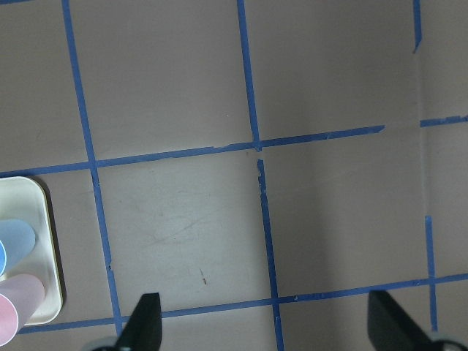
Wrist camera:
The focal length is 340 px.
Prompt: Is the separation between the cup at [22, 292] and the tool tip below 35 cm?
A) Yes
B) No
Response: B) No

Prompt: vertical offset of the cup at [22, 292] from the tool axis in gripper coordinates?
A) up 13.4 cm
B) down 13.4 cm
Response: B) down 13.4 cm

